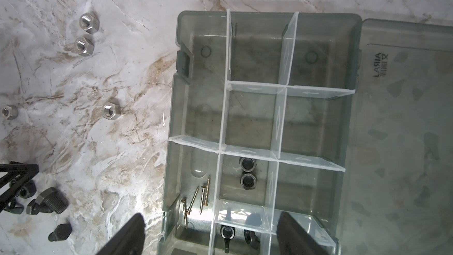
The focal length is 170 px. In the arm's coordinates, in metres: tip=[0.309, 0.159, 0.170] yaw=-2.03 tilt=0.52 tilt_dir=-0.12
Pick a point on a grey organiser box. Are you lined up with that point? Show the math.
Grey organiser box: pixel (269, 75)
Where the gripper would land: (230, 163)
Offset right in the image: about 0.053 m
Offset up in the image: about 0.113 m
Image right, in the arm's axes = (cos(yaw), sin(yaw)) = (cos(-2.03), sin(-2.03)) = (-0.443, -0.896)
Image up, in the arm's axes = (-sin(yaw), cos(yaw)) = (0.896, -0.443)
Move = offset right * image right + offset up * image up = 0.053 * (-0.443, -0.896) + 0.113 * (0.896, -0.443) = (0.078, -0.098) m
New position = tip + move = (0.309, 0.159) + (0.078, -0.098) = (0.387, 0.061) m
Distance to move = sqrt(0.078^2 + (-0.098)^2) = 0.125 m
Lined up (within 0.02 m)? 0.125 >= 0.02, so no
